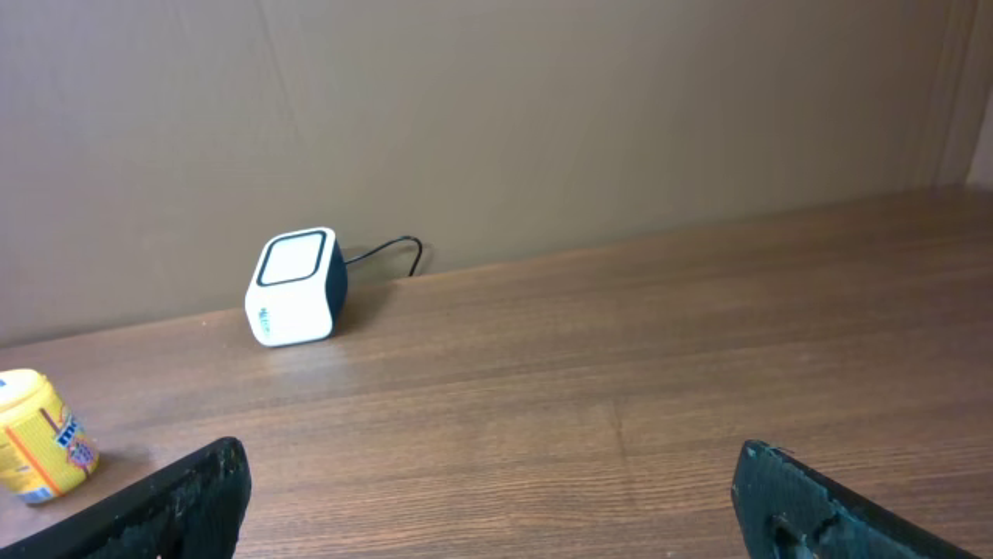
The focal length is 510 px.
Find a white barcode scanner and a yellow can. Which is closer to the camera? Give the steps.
White barcode scanner: at (298, 288), depth ≈ 52.4 cm
Yellow can: at (50, 457), depth ≈ 37.8 cm
Comparison: 37.8 < 52.4
Closer: yellow can
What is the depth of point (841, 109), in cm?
56.3
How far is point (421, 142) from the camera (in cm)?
58.6
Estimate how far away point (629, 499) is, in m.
0.295
